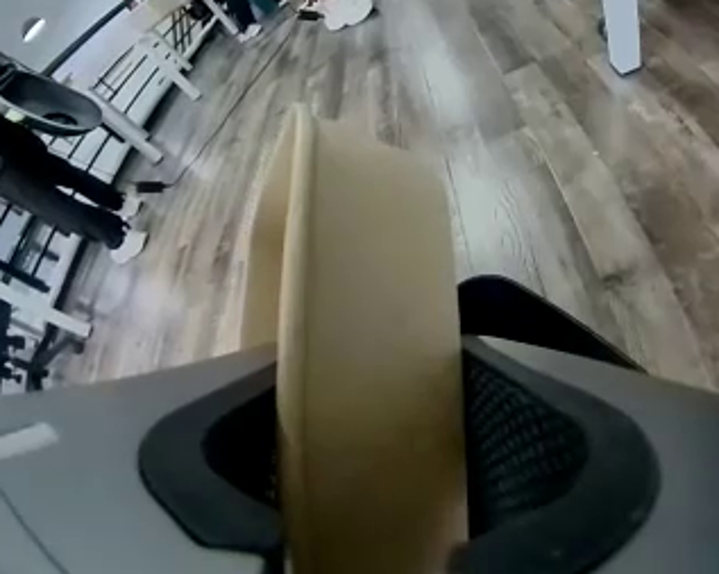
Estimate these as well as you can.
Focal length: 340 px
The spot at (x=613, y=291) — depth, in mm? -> 463 mm.
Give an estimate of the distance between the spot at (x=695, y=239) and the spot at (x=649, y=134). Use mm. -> 222 mm.
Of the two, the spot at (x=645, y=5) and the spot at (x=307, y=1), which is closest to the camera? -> The spot at (x=645, y=5).
